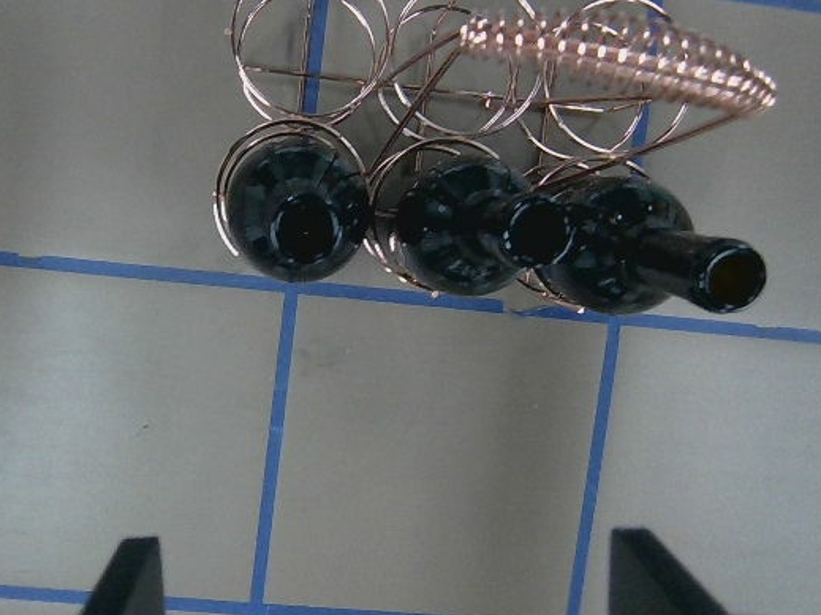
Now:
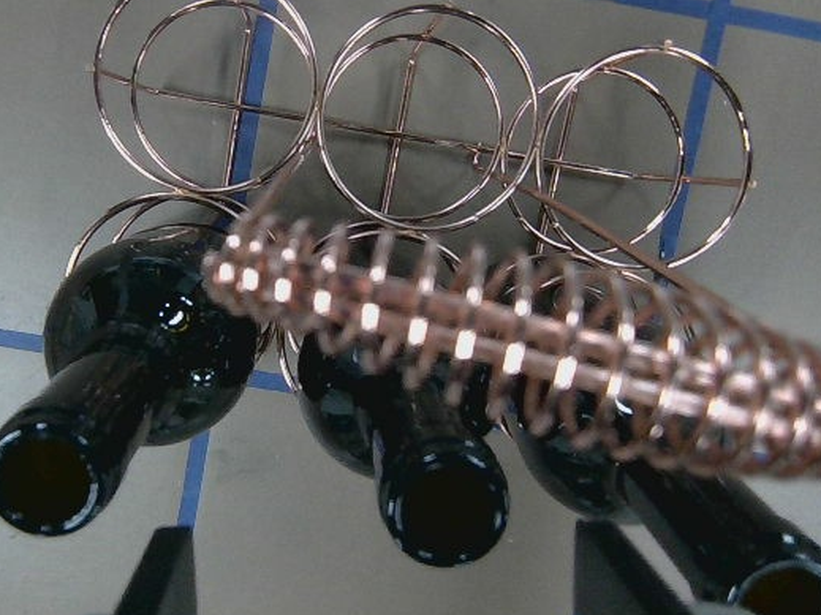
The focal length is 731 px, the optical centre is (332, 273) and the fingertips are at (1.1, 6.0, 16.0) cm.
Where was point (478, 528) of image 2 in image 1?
[554, 232]
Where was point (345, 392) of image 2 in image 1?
[441, 231]
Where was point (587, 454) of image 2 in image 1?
[603, 260]
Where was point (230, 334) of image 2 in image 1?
[356, 201]
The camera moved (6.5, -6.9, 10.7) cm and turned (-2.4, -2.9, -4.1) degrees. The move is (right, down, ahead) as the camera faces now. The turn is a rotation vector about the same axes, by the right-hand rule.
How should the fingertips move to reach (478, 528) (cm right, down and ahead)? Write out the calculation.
Match in image 1: (554, 232)
Lens distortion: small
With the camera's turn undone = (554, 232) rotated by (2.4, 2.9, 4.1) degrees = (599, 218)
Shift in y = 218 - 528 = -310 px
Pixels from centre = 218 - 273 = -55 px
Depth = (focal length × move down - pixels from centre × move ahead) / shift = (731 × (-6.9) - (-55) × 10.7) / (-310) = (-5043.9 - (-588.5)) / (-310) = -4455.4 / (-310) = 14.4 cm
Right of the camera = (x - centre x) × depth / focal length = (478 - 332) × 14.4 / 731 = 2.9 cm
Down from the camera = (y - centre y) × depth / focal length = (528 - 273) × 14.4 / 731 = 5.0 cm
Offset = (right, down, depth) - fingertips = (2.9, 5.0, 14.4) - (1.1, 6.0, 16.0) = (1.8, -1.0, -1.6) cm
Would the fingertips close on that exact spot? maybe
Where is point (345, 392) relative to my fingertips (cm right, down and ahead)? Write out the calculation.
Match in image 1: (441, 231)
Lens distortion: small
With the camera's turn undone = (441, 231) rotated by (2.4, 2.9, 4.1) degrees = (483, 209)
Shift in y = 209 - 392 = -183 px
Pixels from centre = 209 - 273 = -64 px
Depth = (focal length × move down - pixels from centre × move ahead) / shift = (731 × (-6.9) - (-64) × 10.7) / (-183) = (-5043.9 - (-684.8)) / (-183) = -4359.1 / (-183) = 23.8 cm
Right of the camera = (x - centre x) × depth / focal length = (345 - 332) × 23.8 / 731 = 0.4 cm
Down from the camera = (y - centre y) × depth / focal length = (392 - 273) × 23.8 / 731 = 3.9 cm
Offset = (right, down, depth) - fingertips = (0.4, 3.9, 23.8) - (1.1, 6.0, 16.0) = (-0.7, -2.1, 7.8) cm
Would the fingertips close on that exact spot? no
